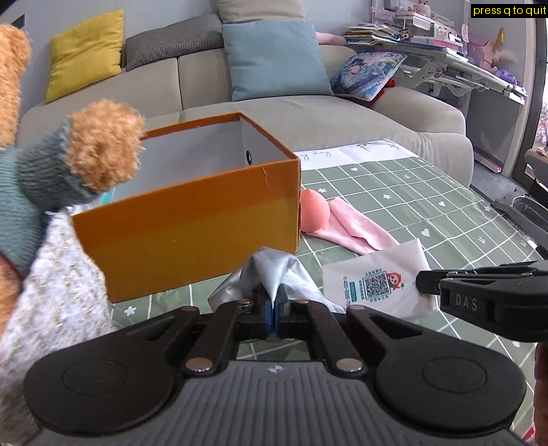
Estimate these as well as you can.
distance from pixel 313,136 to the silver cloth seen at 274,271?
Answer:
Pixel 313,136 and the silver cloth seen at 274,271 are 535 mm apart.
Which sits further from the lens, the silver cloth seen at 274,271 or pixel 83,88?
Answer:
Between pixel 83,88 and the silver cloth seen at 274,271, the object deeper in the scene is pixel 83,88.
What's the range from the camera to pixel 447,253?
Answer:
The distance between the camera and pixel 447,253 comes out to 270 mm.
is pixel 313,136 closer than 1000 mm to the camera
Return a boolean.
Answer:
true
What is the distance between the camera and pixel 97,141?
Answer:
Pixel 97,141 sits 77 mm from the camera.
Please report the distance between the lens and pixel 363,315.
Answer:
Pixel 363,315 sits 85 mm from the camera.
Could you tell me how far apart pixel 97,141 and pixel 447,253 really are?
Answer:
Measured in 3D, the distance from pixel 97,141 to pixel 447,253 is 353 mm.
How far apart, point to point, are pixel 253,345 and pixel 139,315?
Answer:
The real-world distance between pixel 253,345 and pixel 139,315 is approximately 119 mm.
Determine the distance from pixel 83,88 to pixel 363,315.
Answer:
The segment joining pixel 83,88 and pixel 363,315 has a length of 1328 mm.
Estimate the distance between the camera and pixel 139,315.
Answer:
From the lens, pixel 139,315 is about 220 mm away.
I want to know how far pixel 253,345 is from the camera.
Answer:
From where the picture was taken, pixel 253,345 is about 201 mm away.
